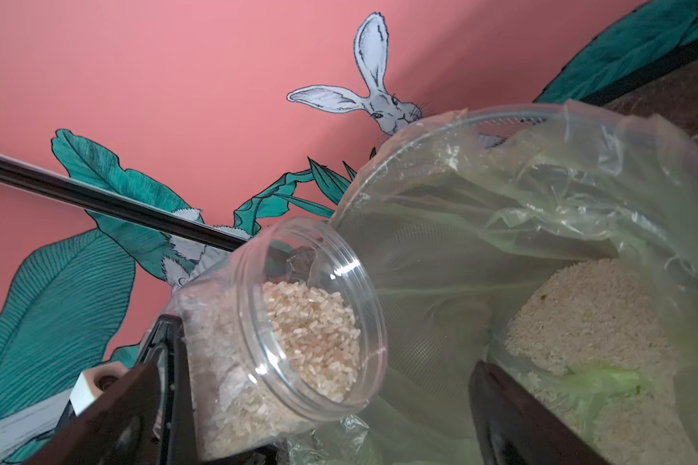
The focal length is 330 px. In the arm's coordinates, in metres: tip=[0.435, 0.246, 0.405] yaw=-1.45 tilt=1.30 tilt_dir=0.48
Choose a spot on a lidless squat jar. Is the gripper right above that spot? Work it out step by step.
Lidless squat jar: at (255, 403)
Spot straight below the gripper: (659, 438)
Offset right in the image ≈ -0.072 m
Offset up in the image ≈ 0.002 m
Image right, in the arm's axes = (cos(yaw), sin(yaw)) = (cos(-1.45), sin(-1.45)) = (0.121, -0.993)
Image up, in the arm's axes = (-sin(yaw), cos(yaw)) = (0.993, 0.121)
Move = offset right × image right + offset up × image up = -0.072 × (0.121, -0.993) + 0.002 × (0.993, 0.121) = (-0.007, 0.072) m
Target = tip + move = (0.435, 0.246) + (-0.007, 0.072) = (0.428, 0.318) m
Distance to move = √((-0.007)² + 0.072²) = 0.072 m
Lined up (within 0.02 m)? 0.072 ≥ 0.02, so no
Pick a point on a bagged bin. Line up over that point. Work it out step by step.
Bagged bin: at (462, 221)
Spot straight below the gripper: (659, 438)
Offset right in the image ≈ -0.028 m
Offset up in the image ≈ 0.142 m
Image right, in the arm's axes = (cos(yaw), sin(yaw)) = (cos(-1.45), sin(-1.45)) = (0.121, -0.993)
Image up, in the arm's axes = (-sin(yaw), cos(yaw)) = (0.993, 0.121)
Move = offset right × image right + offset up × image up = -0.028 × (0.121, -0.993) + 0.142 × (0.993, 0.121) = (0.138, 0.045) m
Target = tip + move = (0.435, 0.246) + (0.138, 0.045) = (0.573, 0.291) m
Distance to move = √(0.138² + 0.045²) = 0.145 m
Lined up before the move (within 0.02 m)? 0.145 ≥ 0.02, so no
